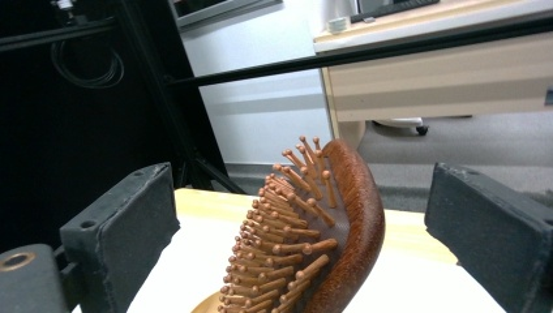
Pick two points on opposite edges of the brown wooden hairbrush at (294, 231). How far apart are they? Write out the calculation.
Real size ~ 5.3 cm
Edges: (248, 211), (372, 266)
Size in pixels = sqrt((372 - 248)**2 + (266 - 211)**2) = 136 px
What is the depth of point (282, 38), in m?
1.266
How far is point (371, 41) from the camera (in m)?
1.073
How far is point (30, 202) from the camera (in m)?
1.076
